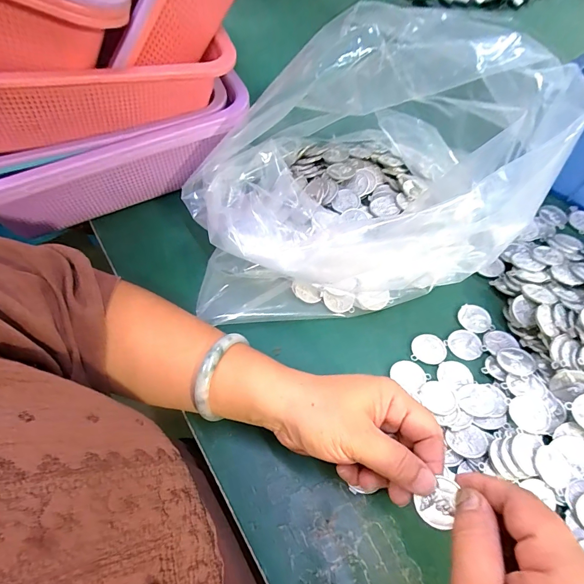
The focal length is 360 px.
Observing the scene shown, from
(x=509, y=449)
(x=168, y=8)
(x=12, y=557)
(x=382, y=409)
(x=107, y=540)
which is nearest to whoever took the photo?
(x=12, y=557)

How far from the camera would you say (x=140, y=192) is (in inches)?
15.61

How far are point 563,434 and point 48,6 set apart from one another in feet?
1.518

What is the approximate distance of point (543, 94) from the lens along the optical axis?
27.2cm

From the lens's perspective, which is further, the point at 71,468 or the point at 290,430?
the point at 290,430

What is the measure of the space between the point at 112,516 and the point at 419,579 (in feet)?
0.691

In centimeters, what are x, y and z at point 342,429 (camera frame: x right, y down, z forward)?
(3.0, 8.4, 21.2)

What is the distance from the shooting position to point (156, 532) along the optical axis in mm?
171

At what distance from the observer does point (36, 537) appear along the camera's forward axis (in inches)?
5.16

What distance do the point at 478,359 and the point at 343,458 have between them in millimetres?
183

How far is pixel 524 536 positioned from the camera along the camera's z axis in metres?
0.164

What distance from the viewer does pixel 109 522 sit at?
0.156 metres

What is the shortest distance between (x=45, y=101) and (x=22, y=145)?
54mm

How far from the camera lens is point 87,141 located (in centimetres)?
33.1

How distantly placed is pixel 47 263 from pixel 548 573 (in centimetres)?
33.4

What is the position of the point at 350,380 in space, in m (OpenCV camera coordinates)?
(0.037, 0.060, 0.236)

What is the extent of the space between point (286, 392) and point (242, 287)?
14.7 centimetres

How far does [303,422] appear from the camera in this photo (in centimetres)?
21.9

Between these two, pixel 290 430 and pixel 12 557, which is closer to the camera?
pixel 12 557

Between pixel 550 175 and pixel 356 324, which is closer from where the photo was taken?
pixel 550 175

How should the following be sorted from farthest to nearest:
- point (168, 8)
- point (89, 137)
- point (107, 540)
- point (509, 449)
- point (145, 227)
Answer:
point (145, 227), point (89, 137), point (168, 8), point (509, 449), point (107, 540)

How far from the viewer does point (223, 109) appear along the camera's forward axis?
0.372 meters

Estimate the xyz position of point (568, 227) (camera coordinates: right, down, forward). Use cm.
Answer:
(29.4, -6.4, 42.6)
